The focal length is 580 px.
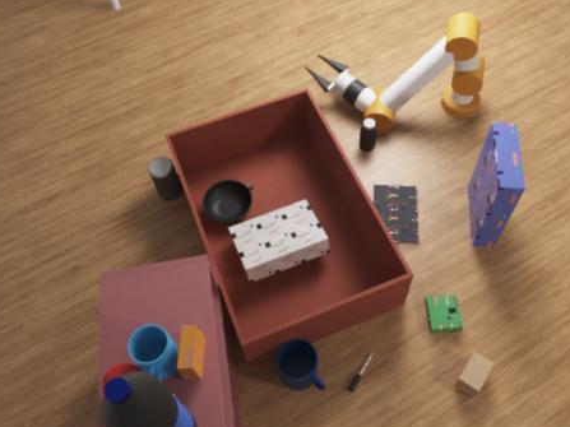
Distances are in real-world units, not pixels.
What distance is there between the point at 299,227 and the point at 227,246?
202 mm

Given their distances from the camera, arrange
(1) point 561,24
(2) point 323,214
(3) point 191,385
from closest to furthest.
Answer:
1. (3) point 191,385
2. (2) point 323,214
3. (1) point 561,24

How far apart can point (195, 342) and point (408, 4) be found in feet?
4.749

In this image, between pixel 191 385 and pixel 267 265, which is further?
pixel 267 265

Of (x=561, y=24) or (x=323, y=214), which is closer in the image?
(x=323, y=214)

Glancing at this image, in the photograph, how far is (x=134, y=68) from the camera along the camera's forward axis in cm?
186.7

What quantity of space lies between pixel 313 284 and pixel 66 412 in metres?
0.629

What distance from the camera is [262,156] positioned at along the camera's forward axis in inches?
65.31

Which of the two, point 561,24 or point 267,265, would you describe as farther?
point 561,24

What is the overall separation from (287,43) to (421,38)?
17.21 inches

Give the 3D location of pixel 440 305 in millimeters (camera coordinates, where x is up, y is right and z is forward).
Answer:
(-219, 371, 1375)

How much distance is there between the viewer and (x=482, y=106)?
1.710 meters

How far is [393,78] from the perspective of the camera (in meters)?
1.785

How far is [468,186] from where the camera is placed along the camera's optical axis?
61.23 inches

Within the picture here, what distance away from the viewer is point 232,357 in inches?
53.44

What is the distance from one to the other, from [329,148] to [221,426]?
0.785 meters

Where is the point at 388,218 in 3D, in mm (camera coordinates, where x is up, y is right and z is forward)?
(-13, 273, 1524)

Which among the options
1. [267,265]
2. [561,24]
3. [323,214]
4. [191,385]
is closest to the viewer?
[191,385]

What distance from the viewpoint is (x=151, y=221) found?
1.574 meters

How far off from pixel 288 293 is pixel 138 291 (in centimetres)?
42.2

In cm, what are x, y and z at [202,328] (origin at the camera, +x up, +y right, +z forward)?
(-21.4, -15.4, 109.7)

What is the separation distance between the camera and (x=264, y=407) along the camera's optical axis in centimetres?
131.1

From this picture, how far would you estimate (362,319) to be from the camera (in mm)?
1381
